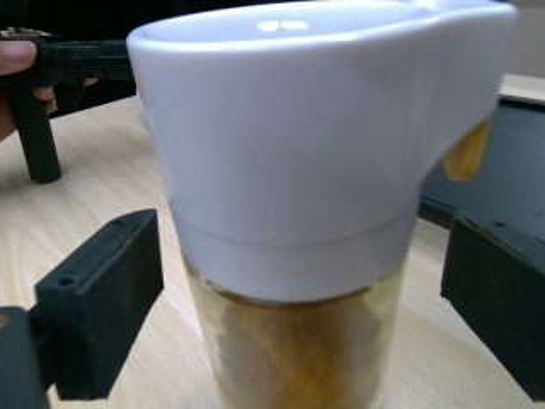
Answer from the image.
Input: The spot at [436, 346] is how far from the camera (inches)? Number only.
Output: 7.4
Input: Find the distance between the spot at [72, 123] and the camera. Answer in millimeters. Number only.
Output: 505
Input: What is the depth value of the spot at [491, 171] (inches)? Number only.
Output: 12.0
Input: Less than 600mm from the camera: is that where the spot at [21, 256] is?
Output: Yep.
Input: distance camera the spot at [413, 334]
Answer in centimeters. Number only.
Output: 19.5
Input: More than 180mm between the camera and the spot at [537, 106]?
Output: Yep.
